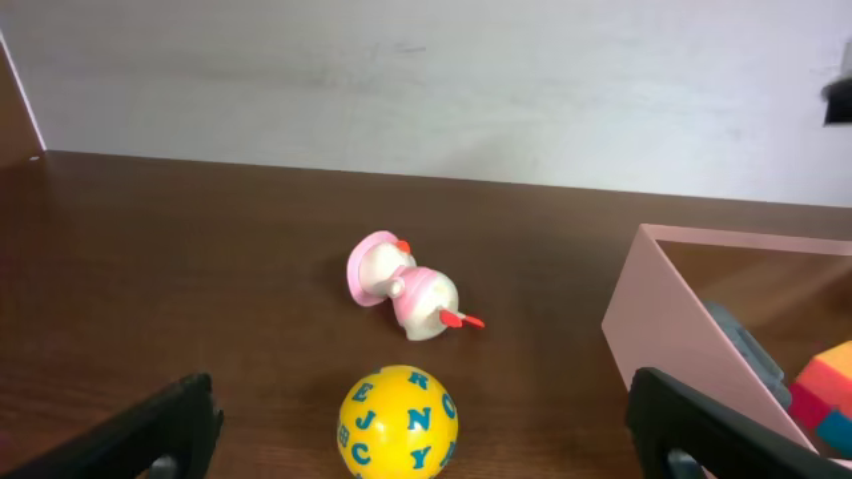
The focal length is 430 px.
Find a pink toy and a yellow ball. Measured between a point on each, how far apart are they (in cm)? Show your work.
Pink toy: pixel (386, 274), depth ≈ 35.0 cm
Yellow ball: pixel (397, 423), depth ≈ 22.2 cm
Difference across the image ≈ 6.9 cm
Depth difference = 35.0 - 22.2 = 12.8 cm
Total distance = sqrt(difference across the image^2 + depth difference^2) = sqrt(6.9^2 + 12.8^2) = 14.5 cm
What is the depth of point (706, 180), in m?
0.621
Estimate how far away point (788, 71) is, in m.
0.547
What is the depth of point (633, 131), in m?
0.586
